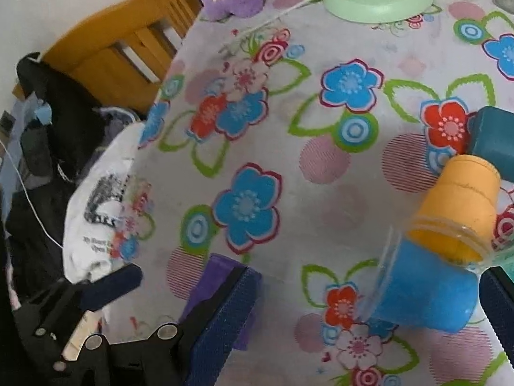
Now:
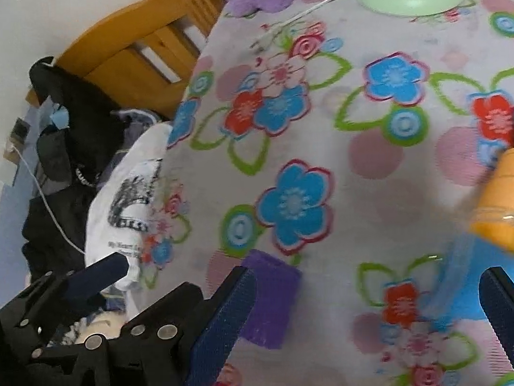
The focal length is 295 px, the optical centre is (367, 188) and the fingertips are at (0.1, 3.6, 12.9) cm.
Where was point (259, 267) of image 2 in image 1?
[212, 266]
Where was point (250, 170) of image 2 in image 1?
[209, 173]
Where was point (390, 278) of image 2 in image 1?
[332, 281]
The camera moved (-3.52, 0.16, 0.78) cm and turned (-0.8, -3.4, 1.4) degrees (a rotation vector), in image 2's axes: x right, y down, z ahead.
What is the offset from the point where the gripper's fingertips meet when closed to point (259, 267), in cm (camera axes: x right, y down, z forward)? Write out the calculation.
Same point in image 1: (212, 266)
Lens distortion: too large to triangulate
Estimated depth: about 22.6 cm
Right of the camera: about -8.9 cm
Down from the camera: about 6.4 cm
From the fingertips = (right, down, depth) - fingertips = (-8.9, 6.4, 22.6) - (0.1, 3.6, 12.9) = (-9.0, 2.8, 9.7) cm
Would the fingertips close on that exact spot? no
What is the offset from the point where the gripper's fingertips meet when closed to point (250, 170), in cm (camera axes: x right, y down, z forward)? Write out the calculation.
Same point in image 1: (209, 173)
Lens distortion: too large to triangulate
Estimated depth: about 31.0 cm
Right of the camera: about -13.1 cm
Down from the camera: about -2.0 cm
From the fingertips = (right, down, depth) - fingertips = (-13.1, -2.0, 31.0) - (0.1, 3.6, 12.9) = (-13.2, -5.6, 18.1) cm
Would the fingertips close on that exact spot? no
